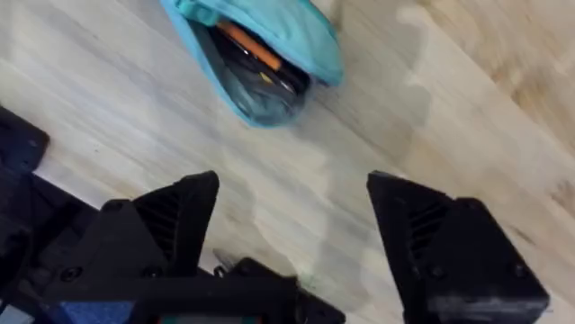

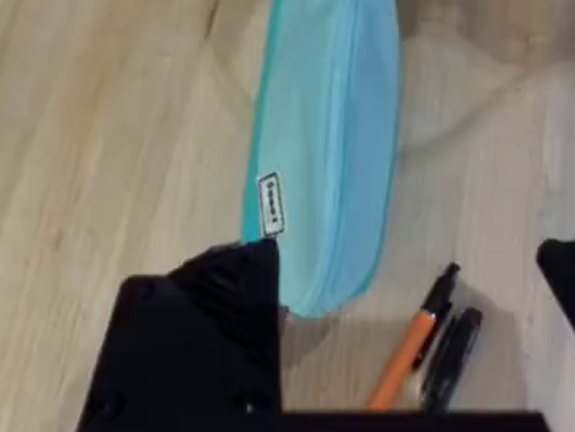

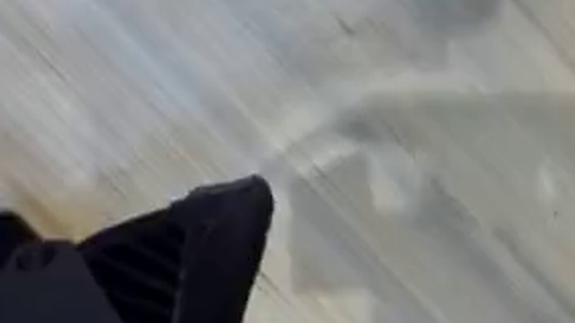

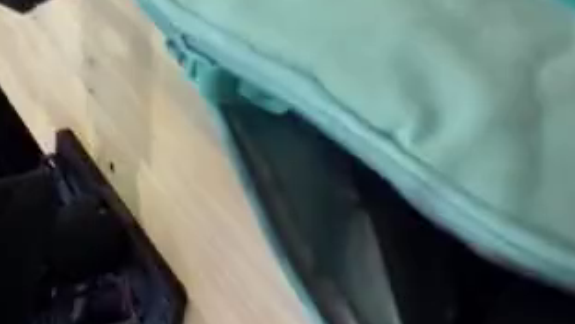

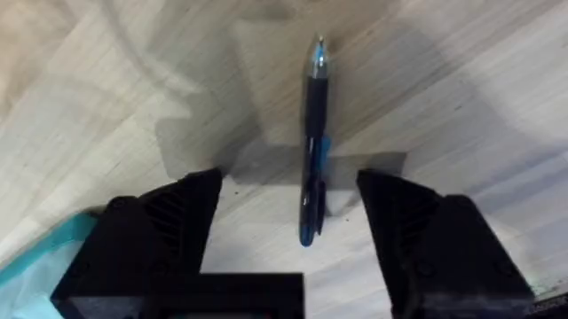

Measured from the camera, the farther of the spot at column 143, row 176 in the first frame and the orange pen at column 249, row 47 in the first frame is the spot at column 143, row 176 in the first frame.
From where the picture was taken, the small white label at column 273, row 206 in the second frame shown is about 12 in away.
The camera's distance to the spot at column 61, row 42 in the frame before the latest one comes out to 21 in.
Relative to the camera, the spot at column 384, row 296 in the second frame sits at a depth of 13 in.
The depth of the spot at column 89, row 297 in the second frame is 13 in.
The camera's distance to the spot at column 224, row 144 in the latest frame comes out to 8 in.
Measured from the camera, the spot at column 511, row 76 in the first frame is 13 in away.
